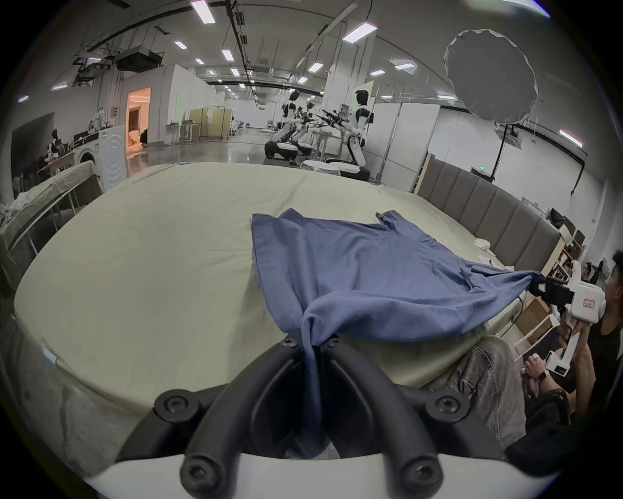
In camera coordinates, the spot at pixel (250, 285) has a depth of 0.284 metres.
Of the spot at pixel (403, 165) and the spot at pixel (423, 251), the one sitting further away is the spot at pixel (403, 165).
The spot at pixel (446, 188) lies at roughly 1.034 metres from the camera.
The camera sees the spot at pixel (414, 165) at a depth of 2.496 metres.
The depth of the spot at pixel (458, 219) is 0.960 metres.
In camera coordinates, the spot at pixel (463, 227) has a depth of 0.916 metres.
